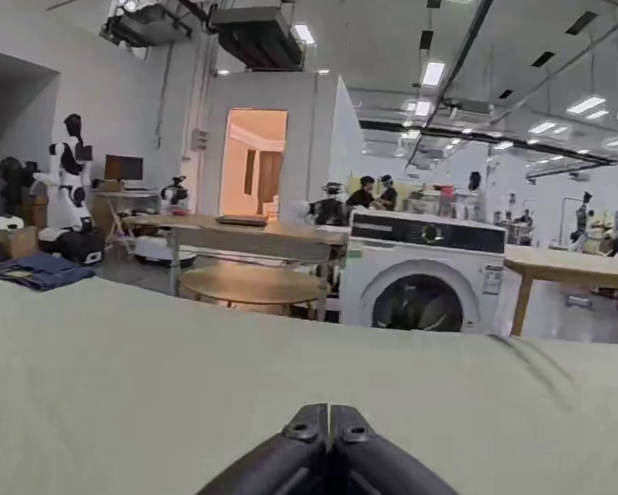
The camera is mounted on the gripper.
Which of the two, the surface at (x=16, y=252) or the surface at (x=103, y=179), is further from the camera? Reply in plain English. Of the surface at (x=16, y=252) and the surface at (x=103, y=179), the one farther from the camera is the surface at (x=103, y=179).
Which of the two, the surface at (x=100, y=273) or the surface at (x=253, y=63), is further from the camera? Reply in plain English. Of the surface at (x=100, y=273) and the surface at (x=253, y=63), the one farther from the camera is the surface at (x=253, y=63).
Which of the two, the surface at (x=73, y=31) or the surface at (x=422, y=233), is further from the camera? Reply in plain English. Of the surface at (x=73, y=31) and the surface at (x=422, y=233), the one farther from the camera is the surface at (x=73, y=31).
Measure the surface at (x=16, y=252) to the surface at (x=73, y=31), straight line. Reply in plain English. The segment joining the surface at (x=16, y=252) and the surface at (x=73, y=31) has a length of 3.47 metres.
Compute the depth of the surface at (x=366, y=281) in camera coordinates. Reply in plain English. From the look of it, the surface at (x=366, y=281) is 1.31 metres from the camera.
